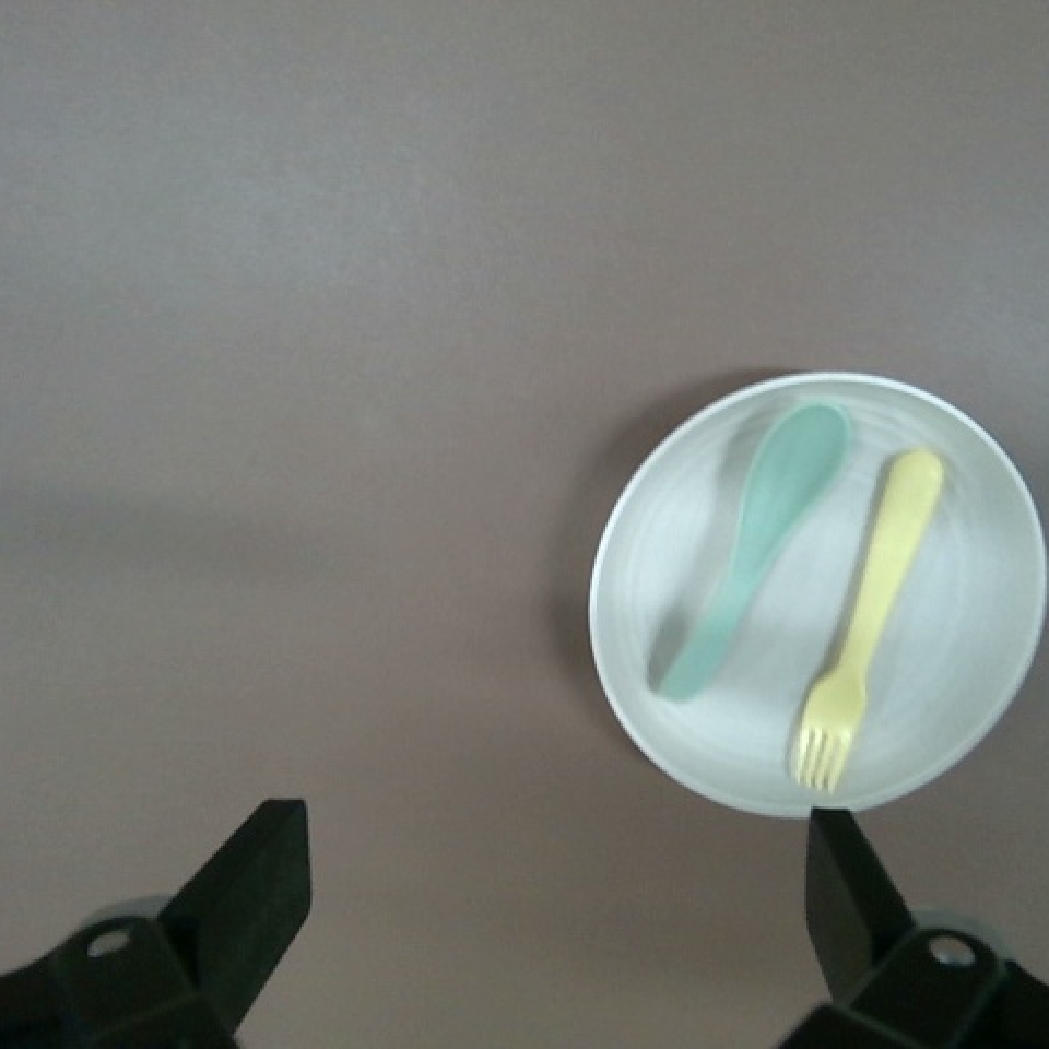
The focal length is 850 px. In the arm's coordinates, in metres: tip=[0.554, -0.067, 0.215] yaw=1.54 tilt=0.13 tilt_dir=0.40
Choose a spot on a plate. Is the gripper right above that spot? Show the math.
Plate: at (977, 654)
Spot straight below the gripper: (562, 575)
Offset right in the image ≈ 0.191 m
Offset up in the image ≈ -0.041 m
Image right, in the arm's axes = (cos(yaw), sin(yaw)) = (cos(1.54), sin(1.54)) = (0.031, 1.000)
Image up, in the arm's axes = (-sin(yaw), cos(yaw)) = (-1.000, 0.031)
Move = offset right × image right + offset up × image up = 0.191 × (0.031, 1.000) + (-0.041) × (-1.000, 0.031) = (0.047, 0.190) m
Target = tip + move = (0.554, -0.067) + (0.047, 0.190) = (0.601, 0.123) m
Distance to move = √(0.047² + 0.190²) = 0.196 m
Lined up (within 0.02 m)? 0.196 ≥ 0.02, so no
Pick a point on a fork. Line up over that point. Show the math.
Fork: at (868, 617)
Spot straight below the gripper: (562, 575)
Offset right in the image ≈ 0.138 m
Offset up in the image ≈ -0.021 m
Image right, in the arm's axes = (cos(yaw), sin(yaw)) = (cos(1.54), sin(1.54)) = (0.031, 1.000)
Image up, in the arm's axes = (-sin(yaw), cos(yaw)) = (-1.000, 0.031)
Move = offset right × image right + offset up × image up = 0.138 × (0.031, 1.000) + (-0.021) × (-1.000, 0.031) = (0.025, 0.137) m
Target = tip + move = (0.554, -0.067) + (0.025, 0.137) = (0.579, 0.070) m
Distance to move = √(0.025² + 0.137²) = 0.139 m
Lined up already (within 0.02 m)? 0.139 ≥ 0.02, so no
